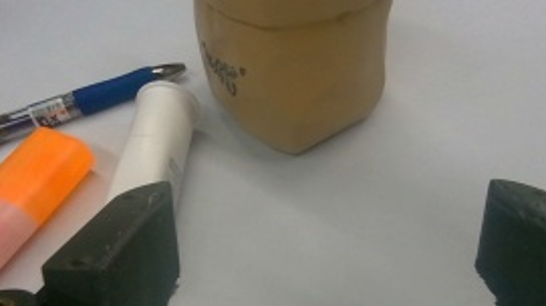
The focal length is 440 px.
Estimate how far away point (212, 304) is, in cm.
14.5
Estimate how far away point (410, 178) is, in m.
0.174
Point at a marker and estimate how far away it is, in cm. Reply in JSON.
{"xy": [158, 137], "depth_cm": 16.5}
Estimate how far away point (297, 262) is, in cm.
15.3
